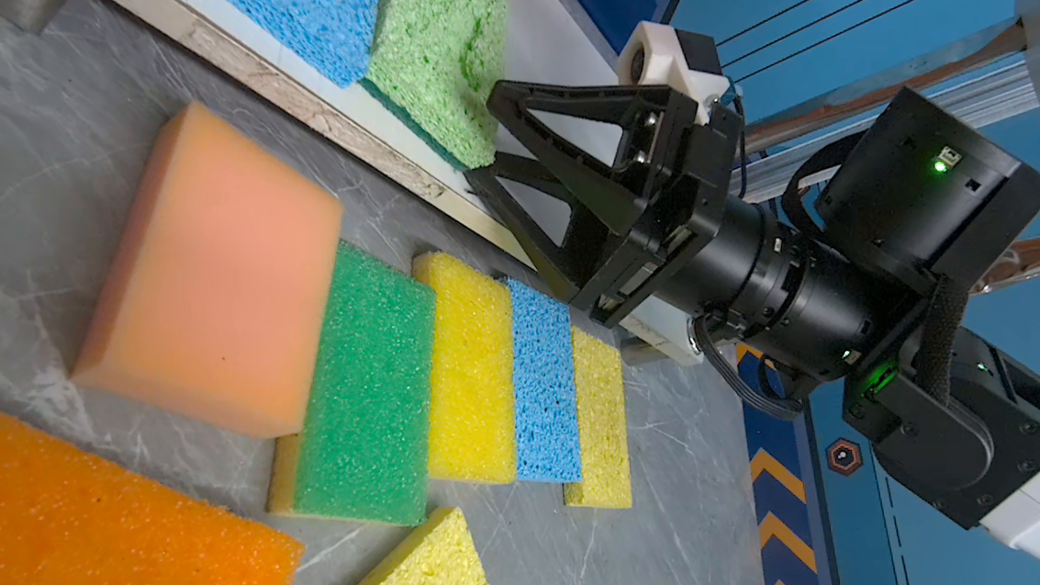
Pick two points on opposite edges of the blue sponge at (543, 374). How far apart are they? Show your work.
Real size ≈ 11.9 cm
Edges: (539, 293), (549, 481)
Apparent size = √((549 - 539)² + (481 - 293)²) = 188 px
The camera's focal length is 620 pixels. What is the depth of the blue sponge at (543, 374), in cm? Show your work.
Depth = focal length × real size / apparent size = 620 × 11.9 / 188 = 39.2 cm
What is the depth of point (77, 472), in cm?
18.4
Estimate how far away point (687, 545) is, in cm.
59.9
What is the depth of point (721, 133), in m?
0.257
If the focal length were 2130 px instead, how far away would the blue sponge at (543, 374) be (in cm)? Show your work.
Depth = focal length × real size / apparent size = 2130 × 11.9 / 188 = 134.8 cm
